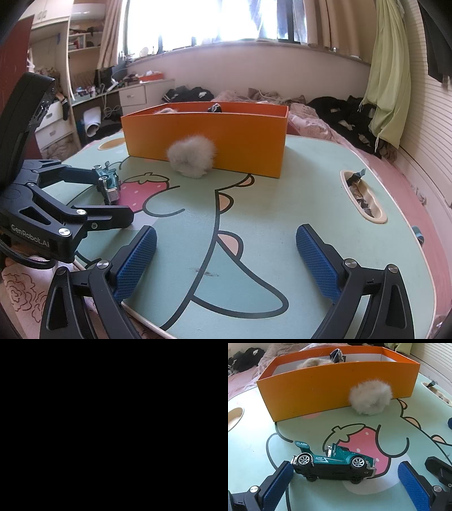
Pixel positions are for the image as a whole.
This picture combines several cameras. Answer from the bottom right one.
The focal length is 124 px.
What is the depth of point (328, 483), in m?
0.109
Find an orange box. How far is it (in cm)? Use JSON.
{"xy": [325, 387], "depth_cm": 14.5}
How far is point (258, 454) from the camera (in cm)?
12.5
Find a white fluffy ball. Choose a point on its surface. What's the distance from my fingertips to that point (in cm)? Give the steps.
Where the fingertips would meet: at (344, 459), depth ≈ 13.1 cm
White fluffy ball: at (371, 397), depth ≈ 14.9 cm
Ahead = object depth - fingertip depth = 14.9 - 13.1 = 1.8 cm
Right of the fingertips ≈ 3.3 cm
Down from the fingertips ≈ -7.3 cm
Distance = √(ahead² + right² + down²) = √(1.8² + 3.3² + (-7.3)²) = 8.2 cm
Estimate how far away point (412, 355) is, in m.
0.845
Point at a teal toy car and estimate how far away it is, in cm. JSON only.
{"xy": [333, 465], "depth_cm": 9.4}
